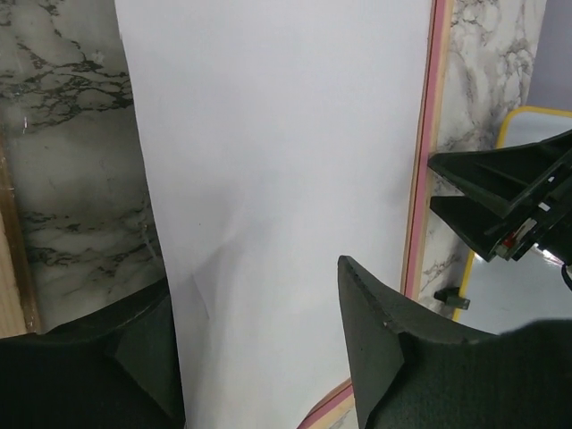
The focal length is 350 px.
Estimate the camera's range to the surface at [379, 37]. (Unit: inches)
Answer: 10.2 in
Compared with the surface at [33, 115], is the surface at [68, 318] farther from the camera?
Answer: Yes
Depth of the surface at [271, 221] from the viewer? (Unit: inches)
Answer: 8.6 in
the surface at [93, 180] further from lens than the surface at [385, 273]
Answer: No
Find the distance between the surface at [222, 35] and the camera. (Unit: inches)
Answer: 6.9 in
How far from the surface at [68, 318] is the surface at [33, 115]? (Unit: inches)
Answer: 3.6 in
